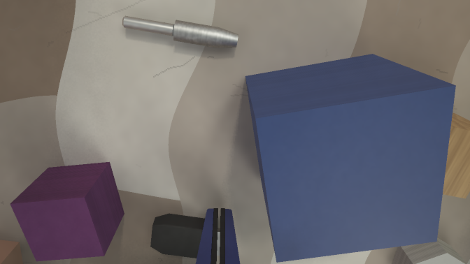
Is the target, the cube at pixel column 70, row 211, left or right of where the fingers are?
left

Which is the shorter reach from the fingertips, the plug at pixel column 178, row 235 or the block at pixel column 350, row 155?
plug

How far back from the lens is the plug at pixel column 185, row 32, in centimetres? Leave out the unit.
11.0

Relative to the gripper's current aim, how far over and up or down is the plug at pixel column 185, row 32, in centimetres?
left: 1.1 / up: 7.8

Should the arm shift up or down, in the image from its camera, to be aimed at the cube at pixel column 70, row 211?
up

